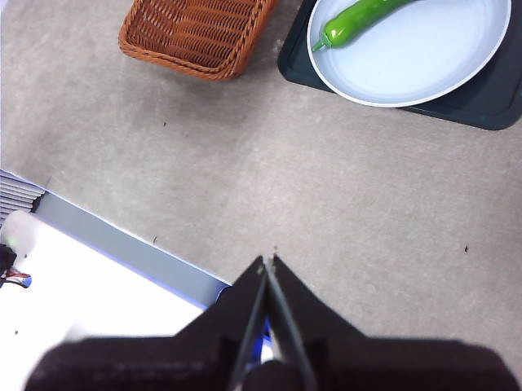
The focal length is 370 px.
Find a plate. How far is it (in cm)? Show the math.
Position in the image: (418, 54)
Edge pixels: (308, 53), (494, 53)
Apparent size = 494 − 308 = 186 px
Actual size ≈ 18.1 cm
Distance from the camera = focal length × actual size ÷ apparent size = 370 × 18.1 ÷ 186 = 36.0 cm
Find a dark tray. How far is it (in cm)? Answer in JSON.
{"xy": [488, 102], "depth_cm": 36.0}
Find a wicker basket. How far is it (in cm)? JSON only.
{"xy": [201, 38], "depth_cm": 49.9}
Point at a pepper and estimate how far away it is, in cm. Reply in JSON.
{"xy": [341, 28], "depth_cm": 40.1}
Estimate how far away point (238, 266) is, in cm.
41.5
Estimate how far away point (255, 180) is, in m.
0.433
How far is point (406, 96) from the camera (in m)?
0.381
